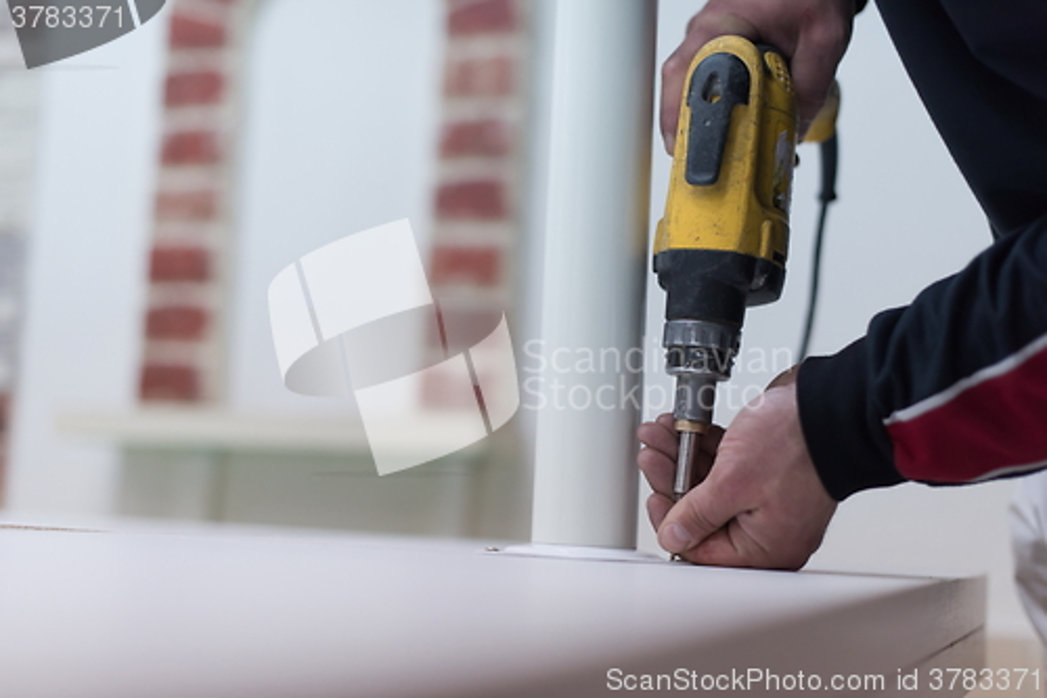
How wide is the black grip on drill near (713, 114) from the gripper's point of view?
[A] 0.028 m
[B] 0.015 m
A

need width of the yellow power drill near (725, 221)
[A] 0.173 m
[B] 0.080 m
B

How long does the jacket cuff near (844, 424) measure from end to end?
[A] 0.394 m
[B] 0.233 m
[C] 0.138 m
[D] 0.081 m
D

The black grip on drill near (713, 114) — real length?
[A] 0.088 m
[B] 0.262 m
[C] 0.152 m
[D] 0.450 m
A

